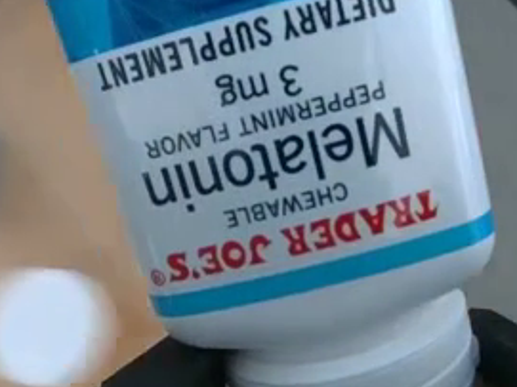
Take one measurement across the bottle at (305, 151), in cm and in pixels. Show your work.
Real span ~ 4.6 cm
Endpoints: (119, 189), (471, 119)
Apparent span = sqrt((471 - 119)**2 + (189 - 119)**2) = 359 px
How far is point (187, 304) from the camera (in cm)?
8.2
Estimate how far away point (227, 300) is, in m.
0.081
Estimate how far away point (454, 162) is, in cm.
7.9
